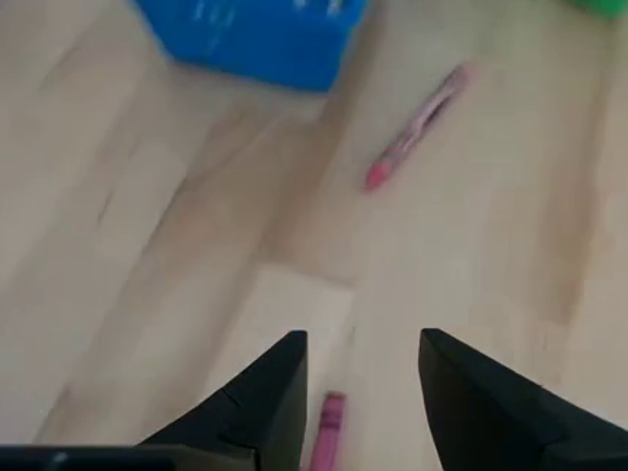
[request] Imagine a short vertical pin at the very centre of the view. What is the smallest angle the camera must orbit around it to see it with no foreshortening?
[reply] ~63°.
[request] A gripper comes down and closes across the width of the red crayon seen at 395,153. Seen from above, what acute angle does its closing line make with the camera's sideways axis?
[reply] ~35°.
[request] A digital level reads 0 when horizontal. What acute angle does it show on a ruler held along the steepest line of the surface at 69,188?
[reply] ~0°.
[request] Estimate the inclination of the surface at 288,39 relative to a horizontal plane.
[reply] ~80°.
